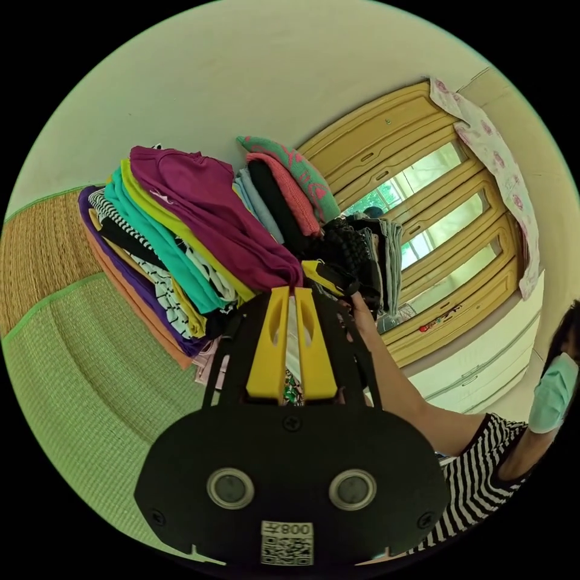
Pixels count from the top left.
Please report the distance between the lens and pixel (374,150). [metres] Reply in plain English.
The z-distance from the camera to pixel (374,150) is 0.657 metres.
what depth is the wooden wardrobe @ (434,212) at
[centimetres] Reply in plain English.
The z-distance from the camera to the wooden wardrobe @ (434,212) is 75.3 centimetres.
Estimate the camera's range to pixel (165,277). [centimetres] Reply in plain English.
The depth of pixel (165,277) is 26.2 centimetres.
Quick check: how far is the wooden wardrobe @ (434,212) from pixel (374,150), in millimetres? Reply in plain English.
Going straight from the wooden wardrobe @ (434,212) to pixel (374,150) covers 526 millimetres.
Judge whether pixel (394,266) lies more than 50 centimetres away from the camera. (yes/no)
yes
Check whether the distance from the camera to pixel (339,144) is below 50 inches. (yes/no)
yes
